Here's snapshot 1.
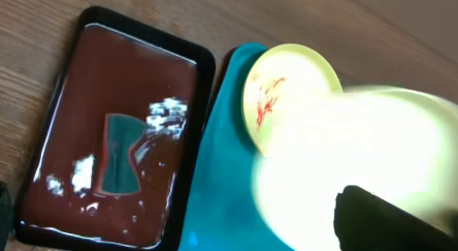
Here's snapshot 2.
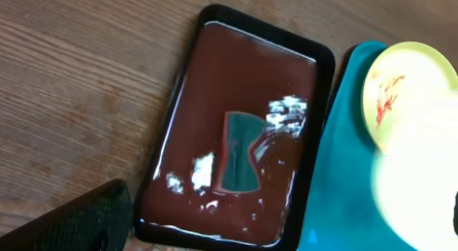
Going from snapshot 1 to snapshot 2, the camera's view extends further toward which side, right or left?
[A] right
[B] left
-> B
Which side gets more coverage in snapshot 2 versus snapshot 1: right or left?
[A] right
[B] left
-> B
